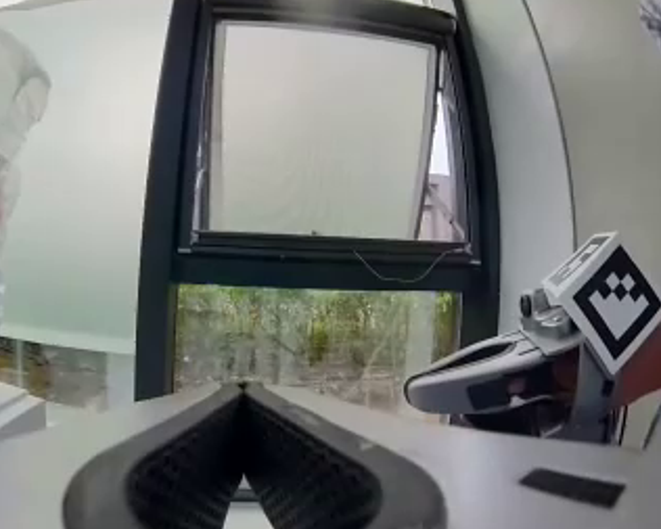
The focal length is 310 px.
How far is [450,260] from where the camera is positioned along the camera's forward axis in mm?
895

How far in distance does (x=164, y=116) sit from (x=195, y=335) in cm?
59.8

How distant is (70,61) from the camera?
630 mm

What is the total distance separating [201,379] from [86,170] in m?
0.69

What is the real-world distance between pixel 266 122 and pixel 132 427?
0.98 metres

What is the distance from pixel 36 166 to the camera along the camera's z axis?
0.62m

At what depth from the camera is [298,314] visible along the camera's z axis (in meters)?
0.90

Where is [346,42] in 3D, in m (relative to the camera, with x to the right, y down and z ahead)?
(0.090, -0.724, 0.923)

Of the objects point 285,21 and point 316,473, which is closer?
point 316,473

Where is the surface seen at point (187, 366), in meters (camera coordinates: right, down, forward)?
(-0.385, 0.298, 0.802)

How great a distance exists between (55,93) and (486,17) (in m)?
1.38

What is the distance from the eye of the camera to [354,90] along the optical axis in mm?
961

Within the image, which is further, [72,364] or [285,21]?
[285,21]

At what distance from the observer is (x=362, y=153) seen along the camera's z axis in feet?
3.31

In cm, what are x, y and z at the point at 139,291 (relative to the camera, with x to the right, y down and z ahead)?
(-43.1, 7.1, 63.0)

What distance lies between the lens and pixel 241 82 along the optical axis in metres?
0.86

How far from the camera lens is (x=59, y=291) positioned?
65.5 cm

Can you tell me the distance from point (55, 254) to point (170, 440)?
92.2cm

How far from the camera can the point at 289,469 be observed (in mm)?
80

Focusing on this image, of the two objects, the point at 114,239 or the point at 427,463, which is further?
the point at 114,239

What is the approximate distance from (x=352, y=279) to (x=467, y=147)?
1.761 feet
